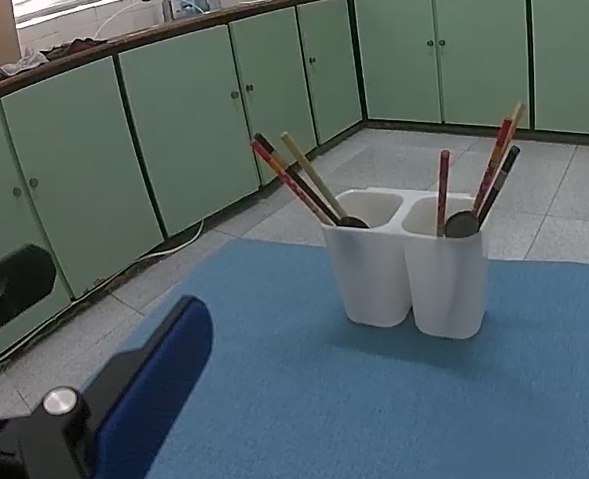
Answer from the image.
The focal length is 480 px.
**Question:** What's the depth to the blue mat at (408, 440)?
**Answer:** Approx. 0.358 m.

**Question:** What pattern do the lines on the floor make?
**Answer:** A grid of tiles

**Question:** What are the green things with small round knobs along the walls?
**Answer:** Cabinets

**Question:** Estimate depth: pixel (495, 297).
**Answer:** Approx. 0.476 m.

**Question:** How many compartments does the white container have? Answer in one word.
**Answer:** Two

**Question:** how far is it the white two-compartment utensil holder at (412, 271) to the blue mat at (408, 440)
**Answer:** Approx. 0.150 m.

